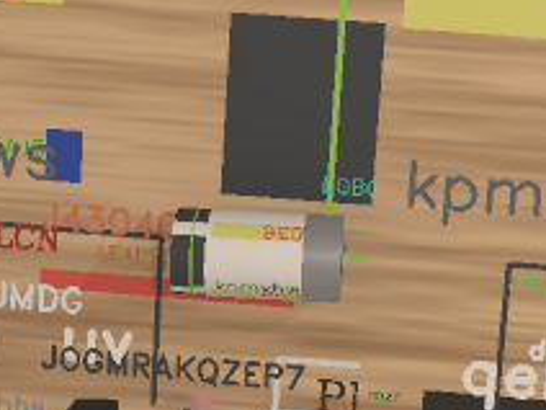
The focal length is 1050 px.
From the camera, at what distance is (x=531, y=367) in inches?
12.96

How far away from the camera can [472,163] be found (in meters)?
0.319

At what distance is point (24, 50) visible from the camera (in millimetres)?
324

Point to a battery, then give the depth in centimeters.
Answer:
[258, 253], 30.4 centimeters

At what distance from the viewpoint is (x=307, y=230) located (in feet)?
1.002

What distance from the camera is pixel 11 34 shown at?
324 mm
